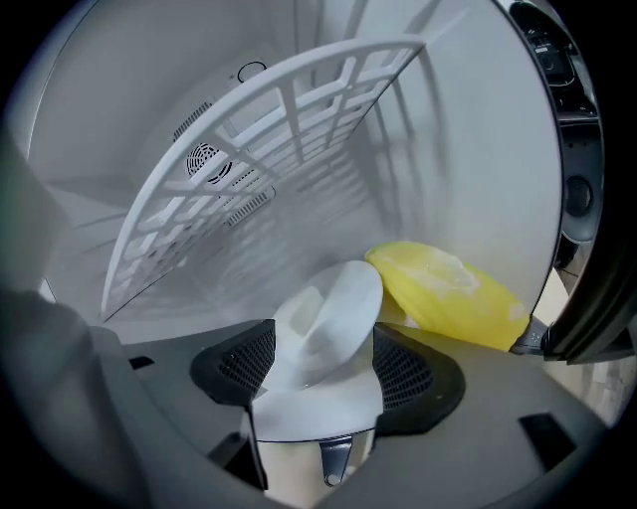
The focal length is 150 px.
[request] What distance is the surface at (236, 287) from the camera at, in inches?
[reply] 9.5 inches.
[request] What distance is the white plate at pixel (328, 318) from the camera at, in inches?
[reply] 4.8 inches.
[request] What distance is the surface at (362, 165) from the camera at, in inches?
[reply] 6.8 inches.
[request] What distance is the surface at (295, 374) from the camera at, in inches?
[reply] 3.7 inches.
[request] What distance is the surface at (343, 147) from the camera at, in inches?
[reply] 7.1 inches.
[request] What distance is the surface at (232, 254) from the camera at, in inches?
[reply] 8.8 inches.
